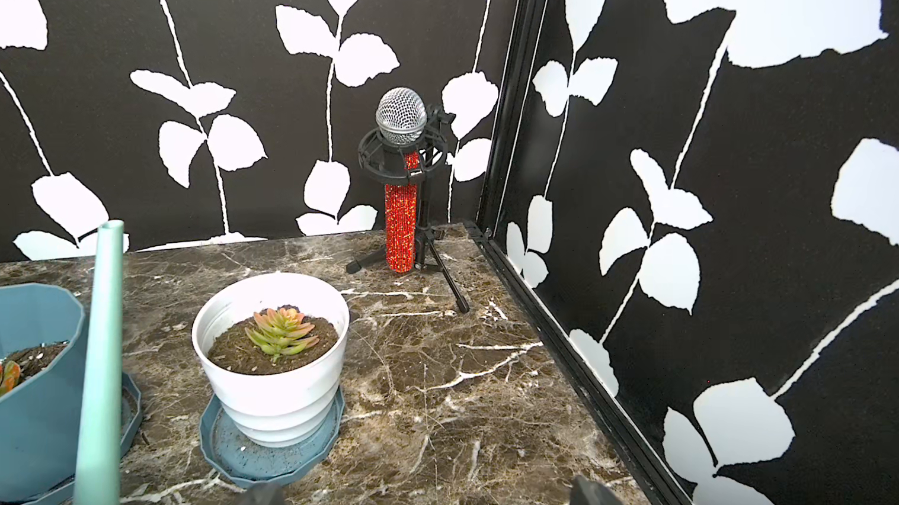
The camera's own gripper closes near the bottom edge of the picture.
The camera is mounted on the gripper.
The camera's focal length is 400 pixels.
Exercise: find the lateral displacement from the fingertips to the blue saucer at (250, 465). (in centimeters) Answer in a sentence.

The arm's lateral step to align the jaws with the blue saucer at (250, 465) is 16.1 cm to the left.

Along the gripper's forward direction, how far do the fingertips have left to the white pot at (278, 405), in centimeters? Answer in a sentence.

Depth-wise, along the approach, the white pot at (278, 405) lies in front of the fingers by 18.3 cm.

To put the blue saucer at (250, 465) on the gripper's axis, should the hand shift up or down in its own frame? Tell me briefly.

Go down.

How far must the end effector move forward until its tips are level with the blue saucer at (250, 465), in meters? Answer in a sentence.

Only counting the approach direction, the blue saucer at (250, 465) is forward of the fingertip plane by 0.193 m.

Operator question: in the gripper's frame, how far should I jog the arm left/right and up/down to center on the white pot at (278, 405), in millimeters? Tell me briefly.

It's 119 mm to the left and 153 mm down.

